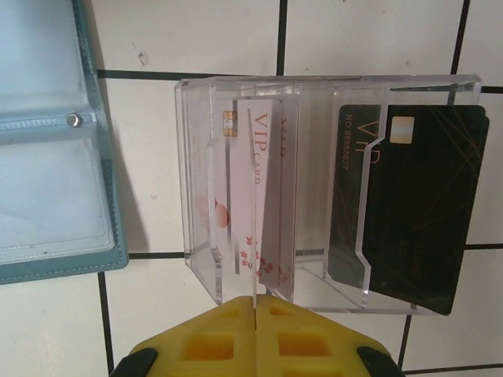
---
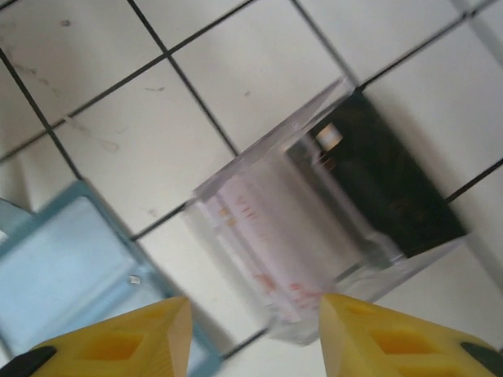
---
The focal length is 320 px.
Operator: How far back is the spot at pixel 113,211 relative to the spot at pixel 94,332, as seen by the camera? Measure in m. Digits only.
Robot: 0.152
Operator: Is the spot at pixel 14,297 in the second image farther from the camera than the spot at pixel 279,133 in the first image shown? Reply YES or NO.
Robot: YES
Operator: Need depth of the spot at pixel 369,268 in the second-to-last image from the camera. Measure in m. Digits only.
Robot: 0.141
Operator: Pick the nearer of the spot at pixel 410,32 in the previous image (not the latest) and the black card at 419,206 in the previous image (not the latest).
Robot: black card at 419,206 in the previous image (not the latest)
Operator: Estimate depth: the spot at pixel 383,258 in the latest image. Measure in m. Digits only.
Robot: 0.172
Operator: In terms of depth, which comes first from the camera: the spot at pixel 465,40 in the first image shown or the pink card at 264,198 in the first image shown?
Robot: pink card at 264,198 in the first image shown
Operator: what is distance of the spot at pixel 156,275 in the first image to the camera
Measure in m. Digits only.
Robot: 0.190
